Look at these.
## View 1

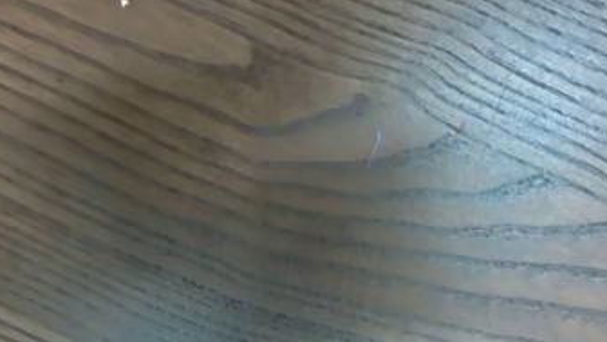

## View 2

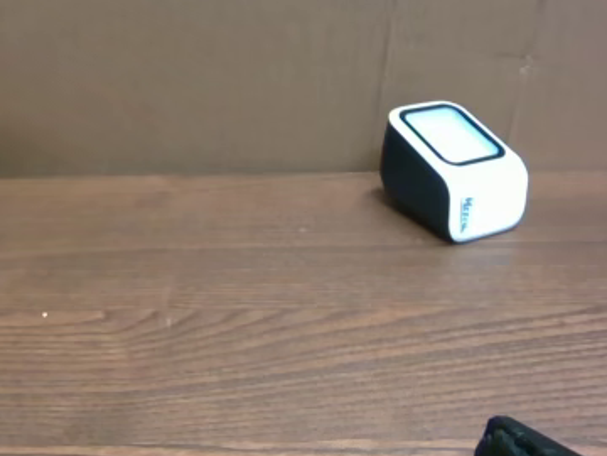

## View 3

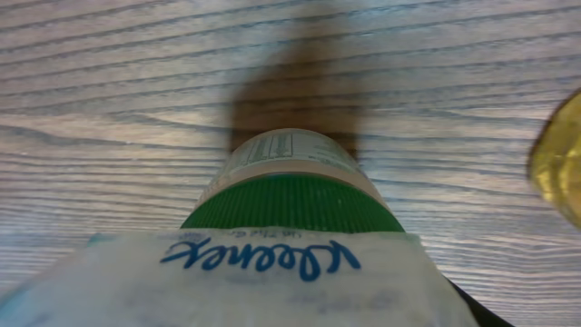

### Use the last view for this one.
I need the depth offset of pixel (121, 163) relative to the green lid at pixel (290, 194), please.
68 millimeters.

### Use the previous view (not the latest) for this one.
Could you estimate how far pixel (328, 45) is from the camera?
579 millimeters.

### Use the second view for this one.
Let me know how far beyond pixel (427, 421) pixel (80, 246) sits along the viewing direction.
138 millimeters.

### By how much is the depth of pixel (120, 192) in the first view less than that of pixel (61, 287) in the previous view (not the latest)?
209 millimeters.

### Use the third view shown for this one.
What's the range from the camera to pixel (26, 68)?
133 millimeters.

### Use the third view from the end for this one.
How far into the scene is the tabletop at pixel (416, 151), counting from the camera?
190 millimeters.

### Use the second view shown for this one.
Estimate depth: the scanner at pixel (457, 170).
492 millimeters.

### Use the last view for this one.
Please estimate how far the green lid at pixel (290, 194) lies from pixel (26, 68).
141 millimeters.

